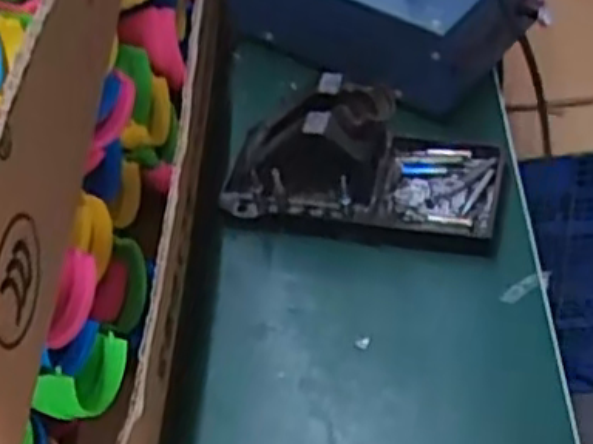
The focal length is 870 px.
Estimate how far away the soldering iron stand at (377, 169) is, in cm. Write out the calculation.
Edges: (235, 158), (503, 190)
Physical size ≈ 15.1 cm
Apparent size = √((503 - 235)² + (190 - 158)²) = 270 px
Distance = focal length × physical size / apparent size = 870 × 15.1 / 270 = 48.7 cm
